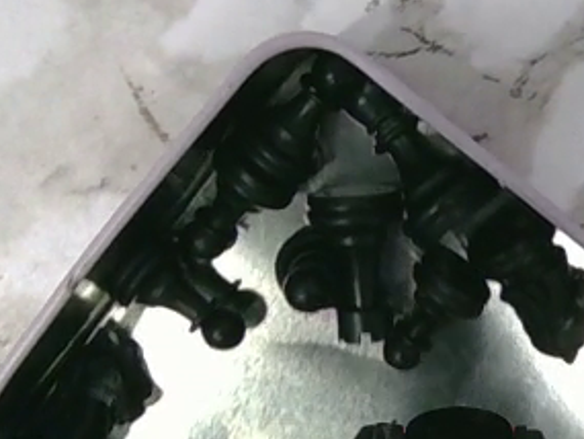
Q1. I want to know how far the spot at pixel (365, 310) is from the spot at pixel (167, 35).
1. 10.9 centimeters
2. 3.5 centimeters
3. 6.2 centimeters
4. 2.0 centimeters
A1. 3.

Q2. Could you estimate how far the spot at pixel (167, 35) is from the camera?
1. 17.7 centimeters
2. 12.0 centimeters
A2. 1.

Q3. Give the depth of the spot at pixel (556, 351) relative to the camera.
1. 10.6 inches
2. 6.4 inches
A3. 2.

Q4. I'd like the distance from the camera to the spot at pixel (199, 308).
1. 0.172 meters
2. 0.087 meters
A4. 1.

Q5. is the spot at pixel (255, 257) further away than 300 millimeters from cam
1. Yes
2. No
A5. 2.

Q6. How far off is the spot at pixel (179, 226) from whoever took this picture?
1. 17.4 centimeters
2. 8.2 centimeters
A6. 1.

